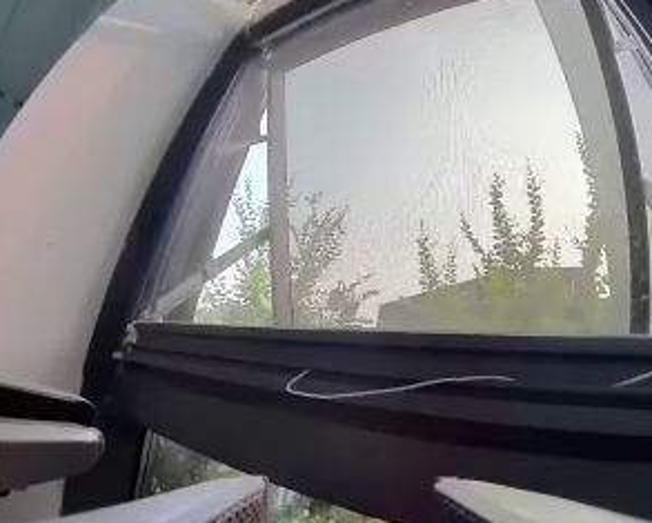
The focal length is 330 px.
Of the spot at pixel (374, 446) and the bar seen at (463, 412), which has the smaller depth?
The bar seen at (463, 412)
Work out how far the spot at pixel (581, 337) is from the camera's viewpoint.
Approx. 16.9 cm
Which sits closer to the camera, the spot at pixel (368, 230) or the spot at pixel (559, 219), in this frame?
The spot at pixel (559, 219)
What distance is the spot at pixel (310, 192) from the camera at?
Approx. 73.3 cm
